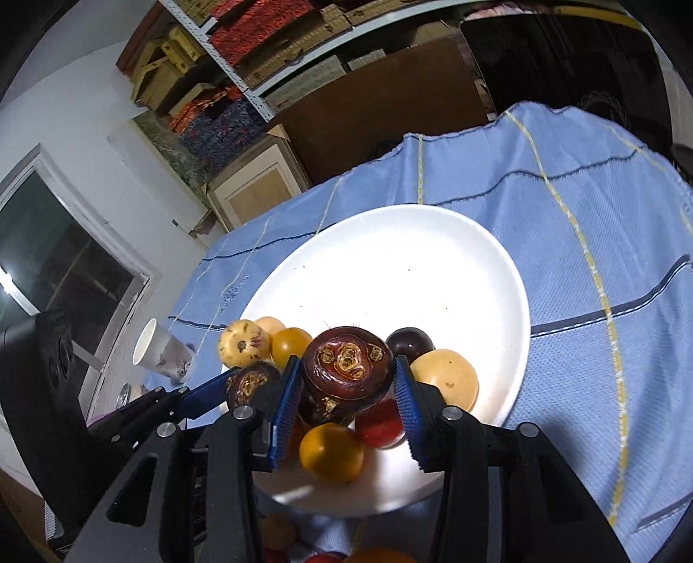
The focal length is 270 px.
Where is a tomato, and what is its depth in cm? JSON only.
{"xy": [289, 343], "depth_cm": 19.6}
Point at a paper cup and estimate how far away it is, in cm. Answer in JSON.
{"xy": [160, 352], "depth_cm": 28.3}
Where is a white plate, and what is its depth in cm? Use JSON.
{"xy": [383, 270], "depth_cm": 23.8}
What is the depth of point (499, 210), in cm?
20.4
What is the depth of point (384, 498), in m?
0.11
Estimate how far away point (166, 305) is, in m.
1.18
